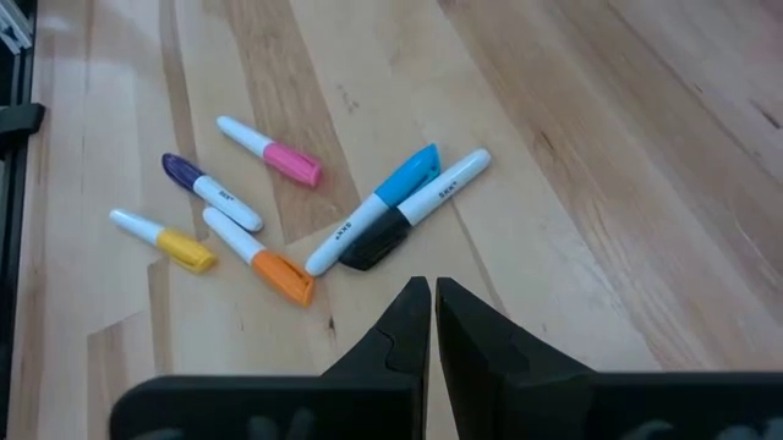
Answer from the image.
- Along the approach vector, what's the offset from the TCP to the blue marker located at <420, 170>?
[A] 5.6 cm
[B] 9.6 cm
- B
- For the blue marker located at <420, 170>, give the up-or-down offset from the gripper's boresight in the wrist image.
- Up: 1.1 cm
